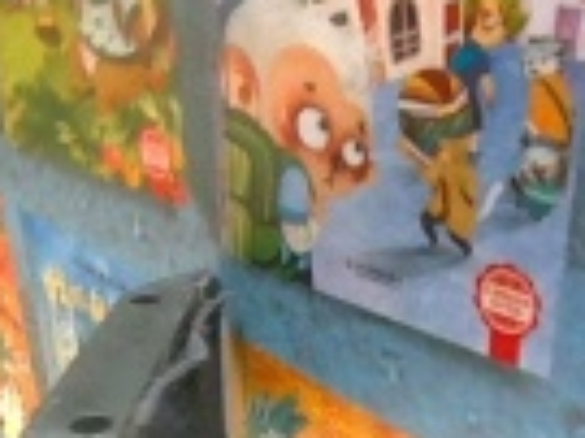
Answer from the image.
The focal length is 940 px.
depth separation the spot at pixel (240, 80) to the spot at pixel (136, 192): 22 millimeters.
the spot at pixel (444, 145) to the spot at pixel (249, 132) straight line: 20 millimeters.
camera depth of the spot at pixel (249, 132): 88 millimeters.
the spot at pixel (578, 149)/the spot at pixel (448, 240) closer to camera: The spot at pixel (578, 149).
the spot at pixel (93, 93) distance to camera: 109 millimeters.
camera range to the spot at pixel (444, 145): 75 millimeters.
